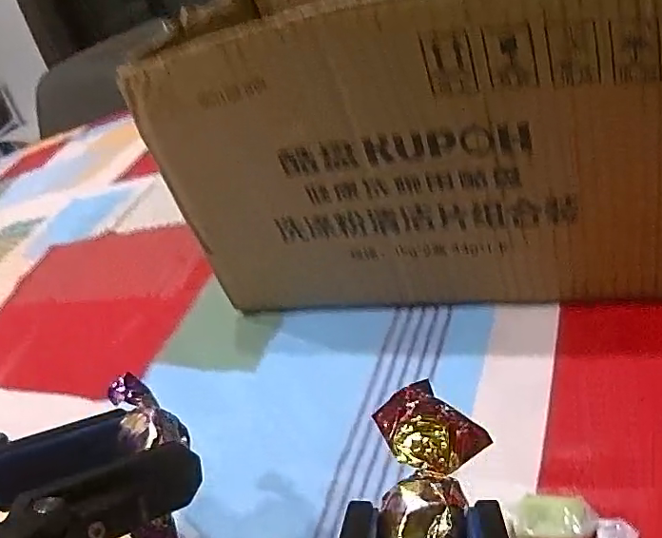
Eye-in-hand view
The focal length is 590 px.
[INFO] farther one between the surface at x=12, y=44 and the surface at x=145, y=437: the surface at x=12, y=44
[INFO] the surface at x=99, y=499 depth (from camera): 12.5 centimetres
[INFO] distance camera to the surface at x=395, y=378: 25.0 centimetres
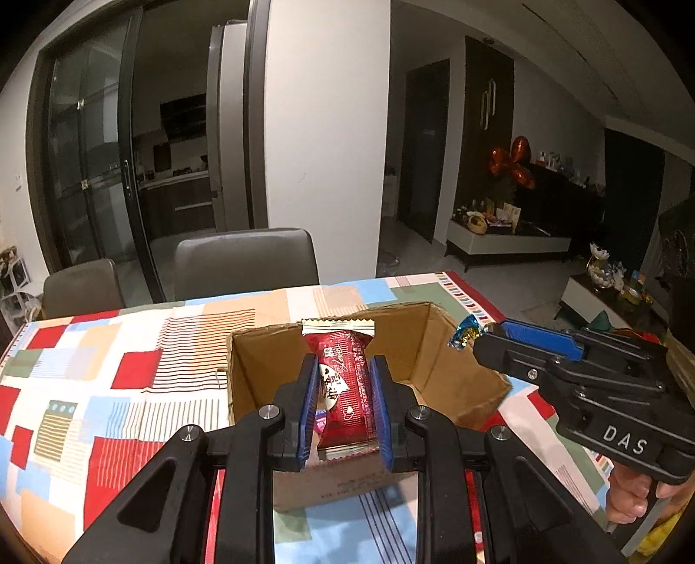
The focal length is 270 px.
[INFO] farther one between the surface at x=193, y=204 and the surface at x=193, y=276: the surface at x=193, y=204
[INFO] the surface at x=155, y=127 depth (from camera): 216.5 centimetres
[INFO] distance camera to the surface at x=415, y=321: 30.7 centimetres
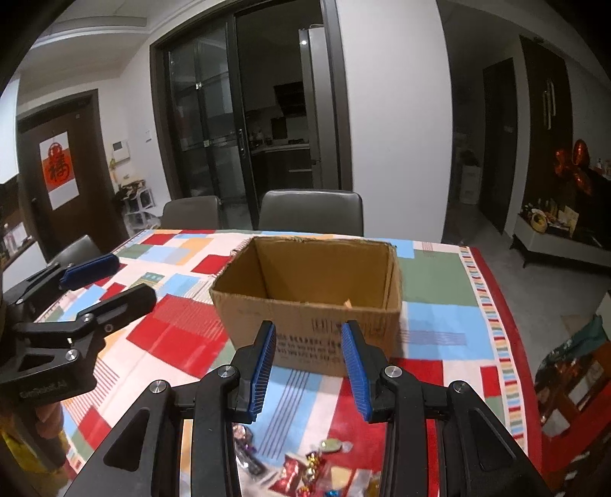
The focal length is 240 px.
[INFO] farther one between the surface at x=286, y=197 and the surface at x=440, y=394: the surface at x=286, y=197
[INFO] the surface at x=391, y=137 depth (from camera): 110.5 centimetres
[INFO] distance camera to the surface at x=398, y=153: 114.6 centimetres
